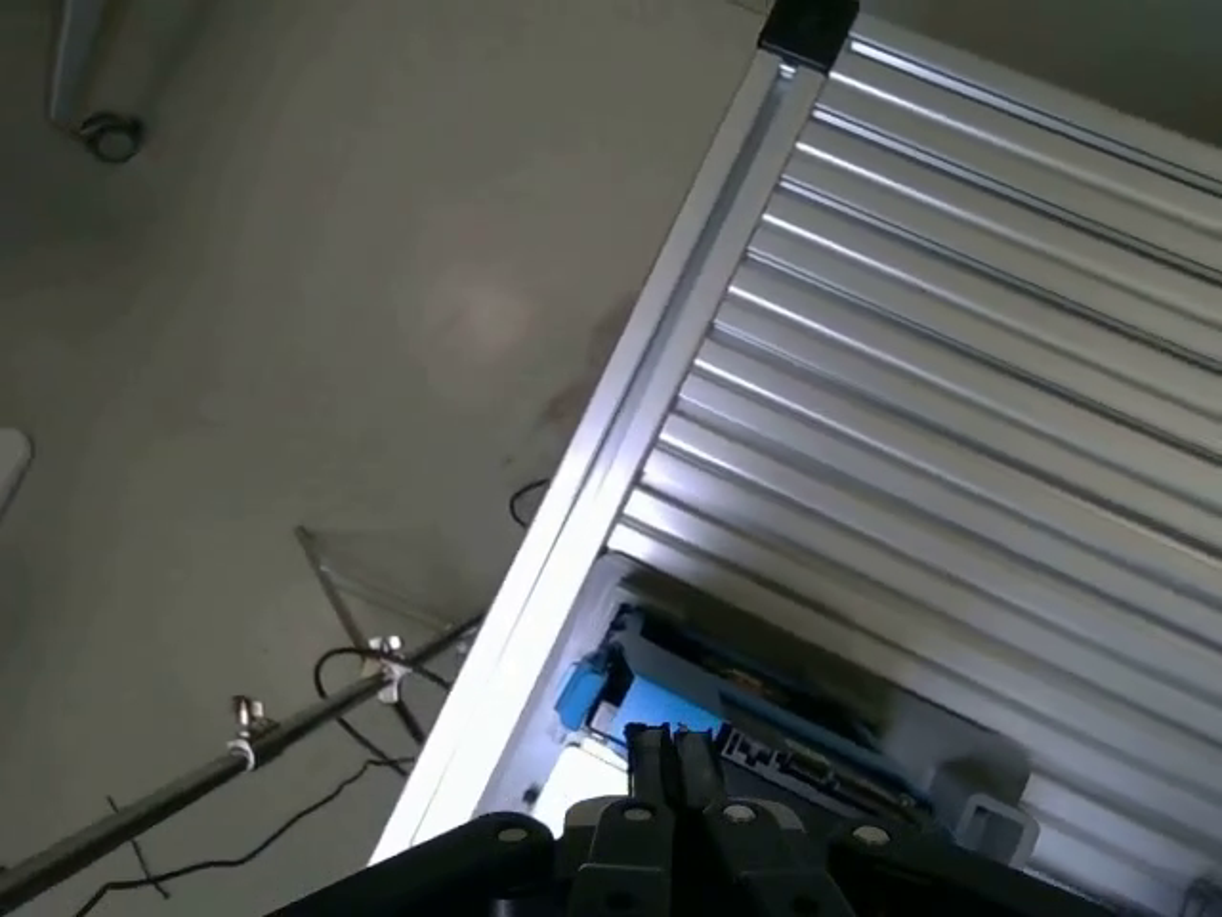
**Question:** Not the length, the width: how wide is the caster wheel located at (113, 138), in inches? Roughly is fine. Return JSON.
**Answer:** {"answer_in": 4}

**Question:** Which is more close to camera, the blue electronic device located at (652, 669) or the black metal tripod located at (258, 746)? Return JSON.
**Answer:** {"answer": "blue electronic device"}

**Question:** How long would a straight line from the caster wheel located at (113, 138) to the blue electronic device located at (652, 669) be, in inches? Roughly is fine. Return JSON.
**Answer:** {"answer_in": 63}

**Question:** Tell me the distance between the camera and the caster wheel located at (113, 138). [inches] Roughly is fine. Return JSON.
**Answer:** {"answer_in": 53}

